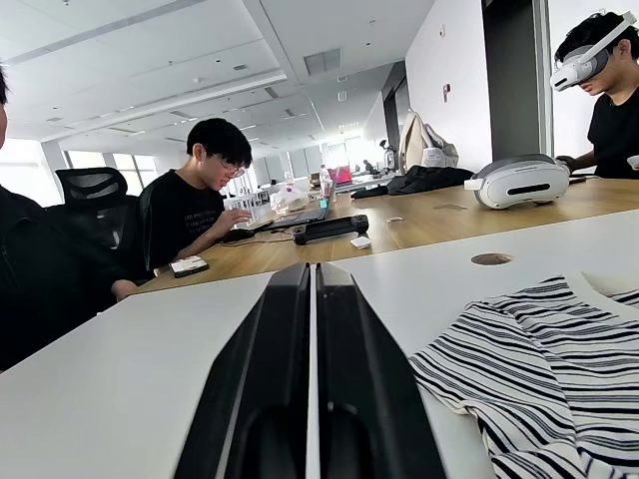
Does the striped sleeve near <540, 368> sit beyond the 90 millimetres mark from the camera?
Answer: yep
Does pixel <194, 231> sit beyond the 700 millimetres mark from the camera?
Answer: yep
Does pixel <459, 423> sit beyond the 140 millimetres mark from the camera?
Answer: yep
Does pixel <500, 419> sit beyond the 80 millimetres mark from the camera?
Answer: yep
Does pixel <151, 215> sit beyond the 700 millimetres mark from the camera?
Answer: yep
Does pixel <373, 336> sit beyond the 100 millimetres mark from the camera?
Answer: nope
